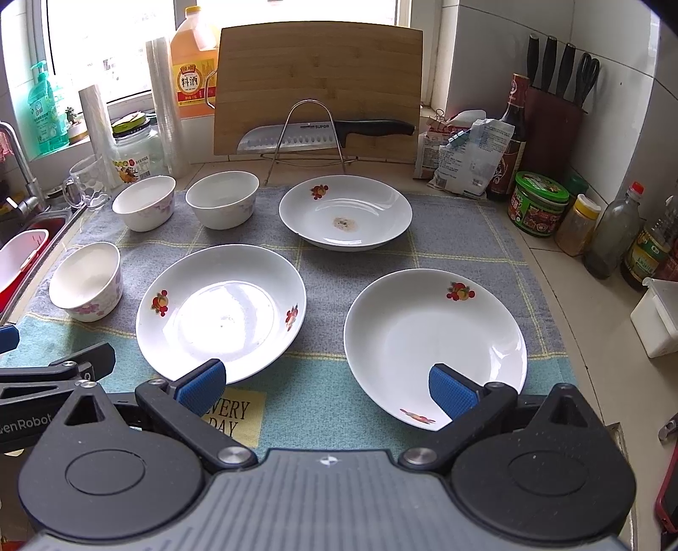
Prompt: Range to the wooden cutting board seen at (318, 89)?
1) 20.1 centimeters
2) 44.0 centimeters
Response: 2

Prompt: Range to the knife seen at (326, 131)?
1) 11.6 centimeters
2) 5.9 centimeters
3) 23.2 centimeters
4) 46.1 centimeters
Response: 4

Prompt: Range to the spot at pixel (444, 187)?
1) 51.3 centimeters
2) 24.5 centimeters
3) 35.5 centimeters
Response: 1

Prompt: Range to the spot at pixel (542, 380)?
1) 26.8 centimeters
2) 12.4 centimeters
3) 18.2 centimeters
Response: 1

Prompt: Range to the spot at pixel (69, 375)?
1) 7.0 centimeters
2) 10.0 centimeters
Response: 2

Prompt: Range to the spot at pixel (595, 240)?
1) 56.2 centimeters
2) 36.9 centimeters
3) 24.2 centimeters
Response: 2

